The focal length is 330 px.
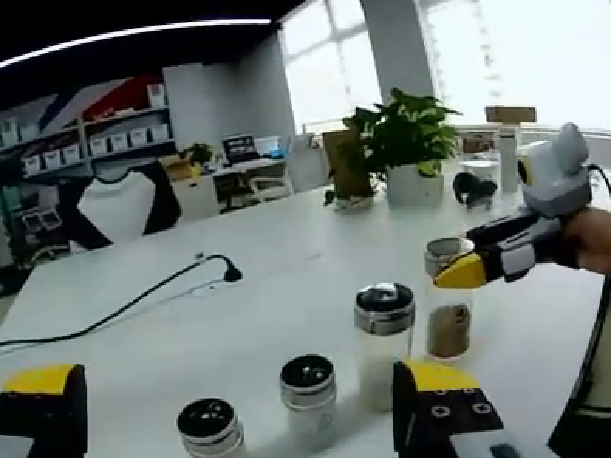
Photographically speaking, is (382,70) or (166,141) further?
(166,141)

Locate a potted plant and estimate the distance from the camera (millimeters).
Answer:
(406, 143), 955 millimeters

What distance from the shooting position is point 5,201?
94.80 inches

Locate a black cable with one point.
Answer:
(124, 305)

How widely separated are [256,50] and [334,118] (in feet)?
6.643

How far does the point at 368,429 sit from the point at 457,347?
0.130 m

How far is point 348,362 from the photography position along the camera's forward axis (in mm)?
369

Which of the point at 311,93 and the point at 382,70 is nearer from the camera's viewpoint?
the point at 382,70

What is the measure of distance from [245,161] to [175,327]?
3.043 metres

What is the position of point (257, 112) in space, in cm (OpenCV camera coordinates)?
(-74.5, -192.9, 509.8)

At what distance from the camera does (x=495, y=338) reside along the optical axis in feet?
1.166

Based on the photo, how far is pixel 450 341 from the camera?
312 millimetres

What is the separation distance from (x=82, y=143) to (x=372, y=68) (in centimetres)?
411.8

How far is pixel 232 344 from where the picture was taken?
426mm

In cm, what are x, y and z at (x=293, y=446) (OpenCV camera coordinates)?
(-0.2, 20.1, 25.5)

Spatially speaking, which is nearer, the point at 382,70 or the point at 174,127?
the point at 382,70

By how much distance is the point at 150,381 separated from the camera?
345mm

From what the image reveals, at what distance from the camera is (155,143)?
4.503m

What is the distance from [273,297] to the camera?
0.550m
